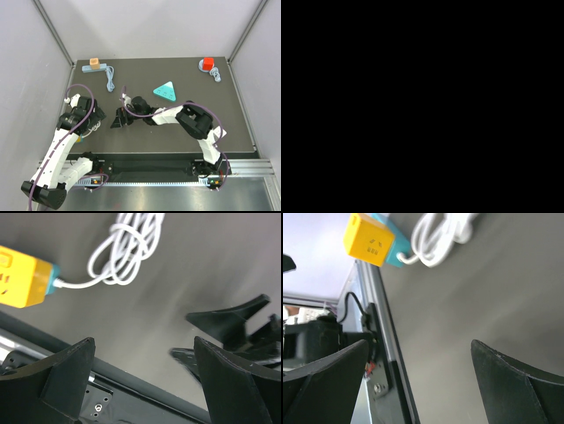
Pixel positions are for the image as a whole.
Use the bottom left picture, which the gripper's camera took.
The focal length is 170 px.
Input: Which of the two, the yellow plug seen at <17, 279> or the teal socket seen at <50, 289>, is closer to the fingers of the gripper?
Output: The yellow plug is the closer one.
